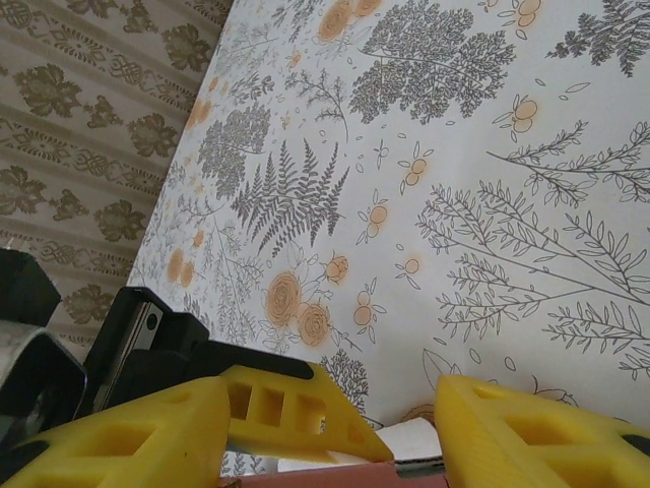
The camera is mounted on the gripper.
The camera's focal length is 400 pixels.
* **depth order pixel x=229, y=55 vs pixel x=516, y=363 - farther:** pixel x=229, y=55
* **pixel x=327, y=273 or pixel x=457, y=467 nearer camera:** pixel x=457, y=467
* **point-to-point distance pixel x=529, y=262–pixel x=560, y=277:** 0.014 m
* **camera depth of pixel x=529, y=262:** 0.170 m
